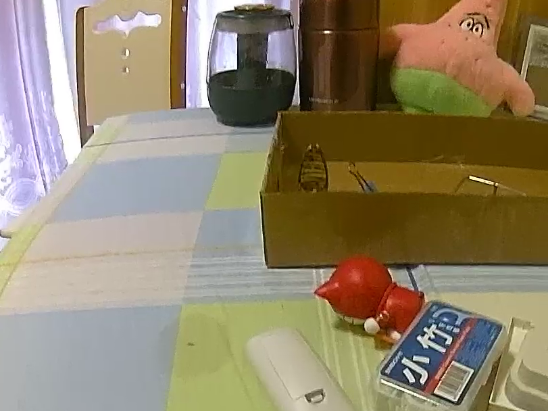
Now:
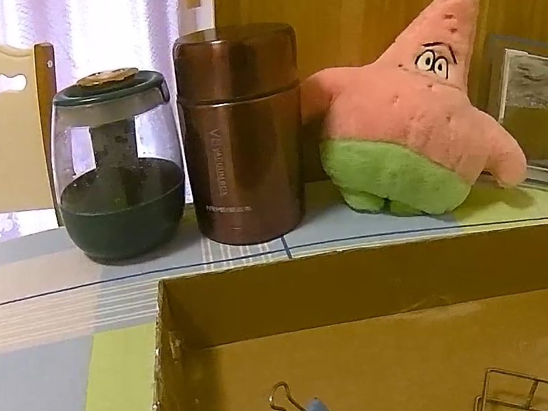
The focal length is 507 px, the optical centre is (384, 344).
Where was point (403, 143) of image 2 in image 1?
[443, 71]
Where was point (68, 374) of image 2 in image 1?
[204, 167]
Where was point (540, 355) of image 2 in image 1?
[511, 193]
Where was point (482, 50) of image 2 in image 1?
[514, 25]
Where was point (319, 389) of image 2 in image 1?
[364, 183]
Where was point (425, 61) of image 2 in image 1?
[466, 24]
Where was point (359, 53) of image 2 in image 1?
[423, 19]
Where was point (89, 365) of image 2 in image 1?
[219, 164]
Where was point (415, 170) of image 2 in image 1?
[451, 90]
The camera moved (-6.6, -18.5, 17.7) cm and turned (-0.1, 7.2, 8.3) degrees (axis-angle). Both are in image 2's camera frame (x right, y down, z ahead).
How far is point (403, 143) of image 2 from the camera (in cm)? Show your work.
Match in image 1: (443, 71)
Lens distortion: too large to triangulate
Depth ~ 42.2 cm
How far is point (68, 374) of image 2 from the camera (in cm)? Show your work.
Match in image 1: (204, 167)
Lens distortion: too large to triangulate
Depth ~ 31.2 cm
